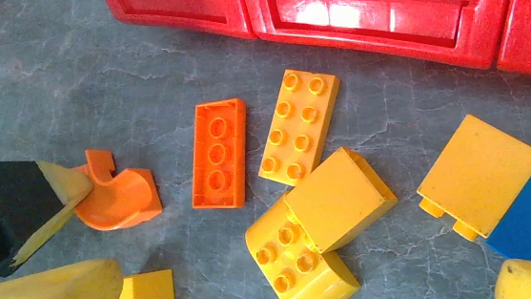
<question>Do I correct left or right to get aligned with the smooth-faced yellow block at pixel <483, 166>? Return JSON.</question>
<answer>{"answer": "right"}</answer>
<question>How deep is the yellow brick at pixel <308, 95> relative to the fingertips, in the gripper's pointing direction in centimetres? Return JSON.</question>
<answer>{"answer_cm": 13}</answer>
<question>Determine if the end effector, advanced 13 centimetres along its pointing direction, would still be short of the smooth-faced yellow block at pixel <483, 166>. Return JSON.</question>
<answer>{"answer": false}</answer>
